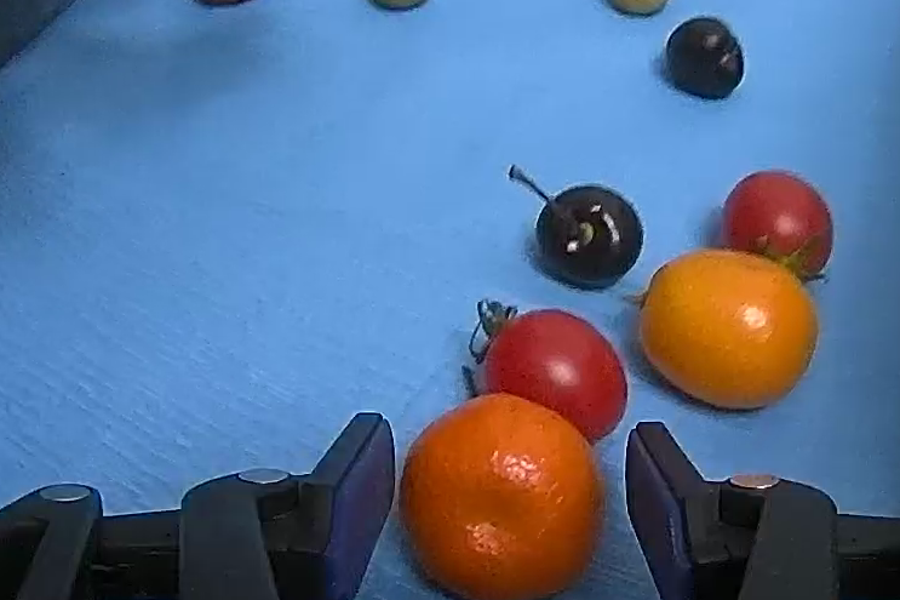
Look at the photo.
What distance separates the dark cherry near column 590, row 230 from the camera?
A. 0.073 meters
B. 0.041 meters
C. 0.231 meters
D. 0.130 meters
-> C. 0.231 meters
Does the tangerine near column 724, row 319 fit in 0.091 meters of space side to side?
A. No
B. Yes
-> B. Yes
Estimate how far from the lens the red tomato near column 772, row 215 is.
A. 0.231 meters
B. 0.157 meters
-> A. 0.231 meters
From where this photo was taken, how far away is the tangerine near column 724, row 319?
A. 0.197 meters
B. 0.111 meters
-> A. 0.197 meters
